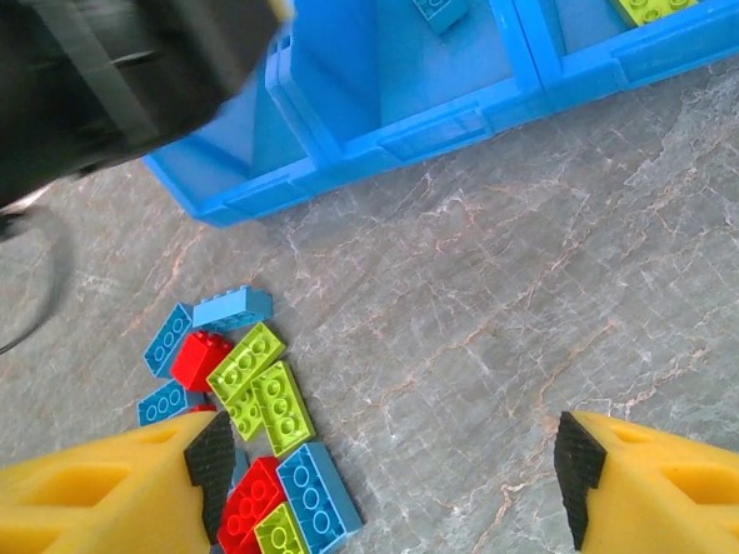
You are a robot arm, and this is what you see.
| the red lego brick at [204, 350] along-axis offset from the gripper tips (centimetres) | 25.6 |
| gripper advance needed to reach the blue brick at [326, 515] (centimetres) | 13.6 |
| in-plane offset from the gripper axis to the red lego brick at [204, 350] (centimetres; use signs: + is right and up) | -15.5, -17.8 |
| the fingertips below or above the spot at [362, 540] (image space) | above |
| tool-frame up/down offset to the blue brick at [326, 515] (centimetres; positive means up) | -21.6 |
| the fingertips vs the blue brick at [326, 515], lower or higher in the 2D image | higher |
